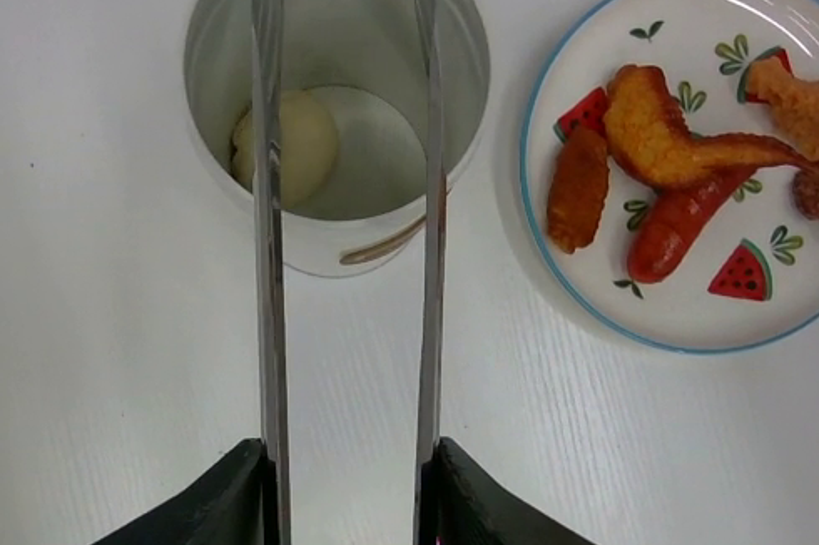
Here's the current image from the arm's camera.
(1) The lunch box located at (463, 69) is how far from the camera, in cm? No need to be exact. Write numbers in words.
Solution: Twenty-three centimetres.
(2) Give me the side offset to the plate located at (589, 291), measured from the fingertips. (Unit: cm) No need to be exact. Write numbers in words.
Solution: Right: thirteen centimetres.
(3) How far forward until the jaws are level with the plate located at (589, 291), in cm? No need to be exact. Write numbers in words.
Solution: Eighteen centimetres.
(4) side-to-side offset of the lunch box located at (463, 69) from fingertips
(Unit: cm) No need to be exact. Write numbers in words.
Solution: Right: four centimetres.
